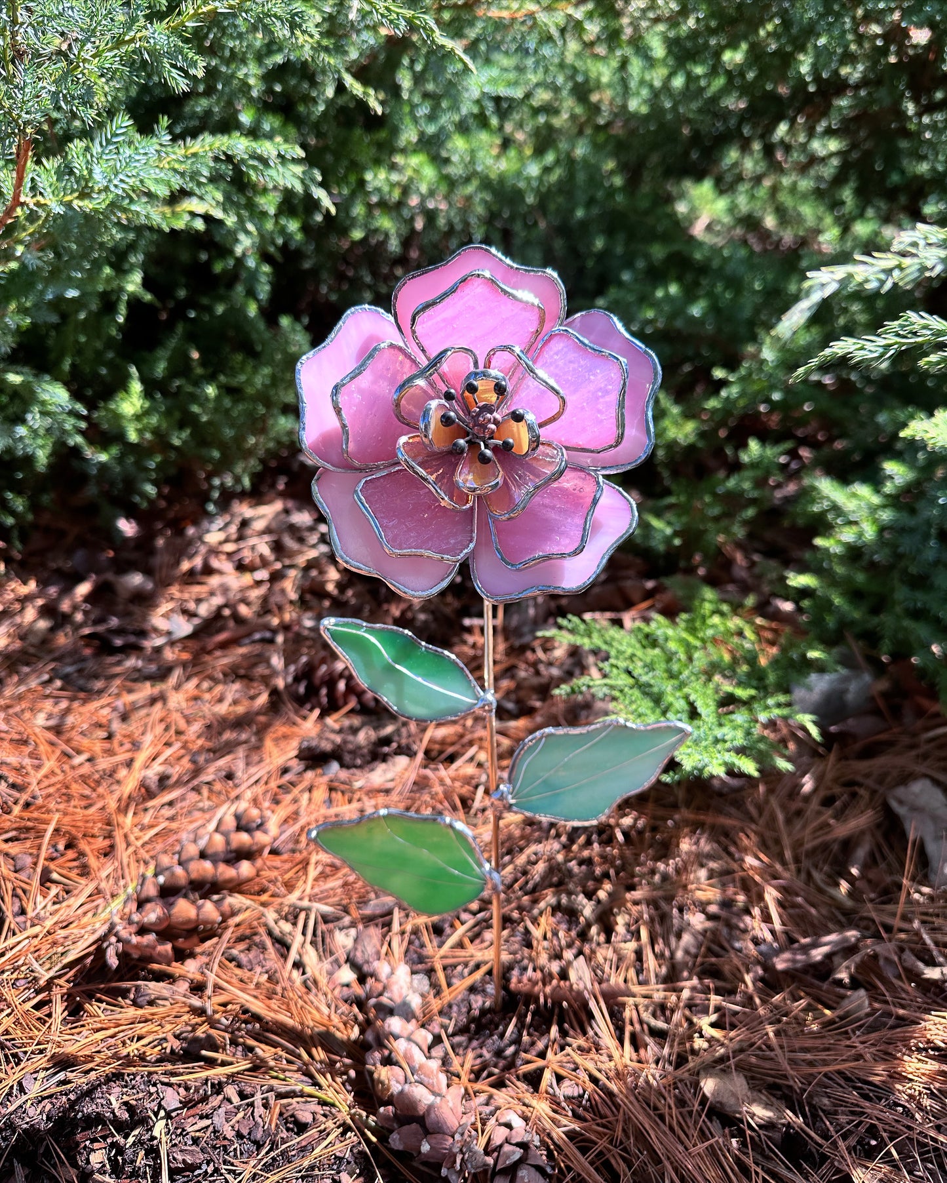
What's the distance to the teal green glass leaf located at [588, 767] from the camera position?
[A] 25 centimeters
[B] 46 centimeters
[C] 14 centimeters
B
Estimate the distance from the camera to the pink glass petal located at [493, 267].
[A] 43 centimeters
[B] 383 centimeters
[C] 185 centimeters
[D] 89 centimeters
A
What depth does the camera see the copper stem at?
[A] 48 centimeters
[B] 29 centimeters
A
